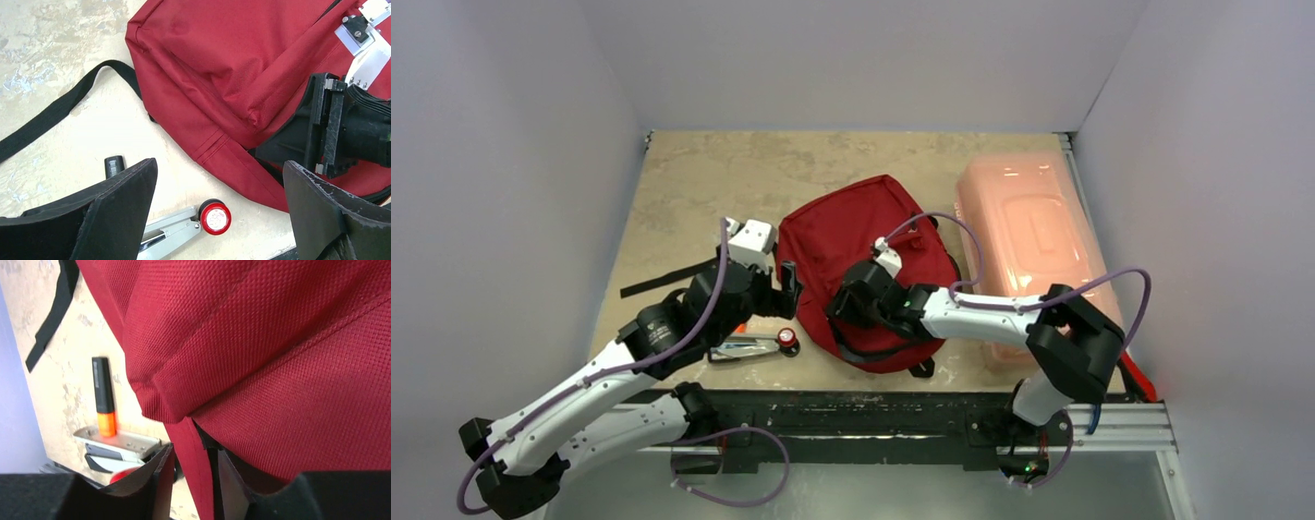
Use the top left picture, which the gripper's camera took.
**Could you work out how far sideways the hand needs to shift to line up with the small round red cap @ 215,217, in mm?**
left: 12 mm

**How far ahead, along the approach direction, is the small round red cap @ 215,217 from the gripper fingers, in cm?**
2.7 cm

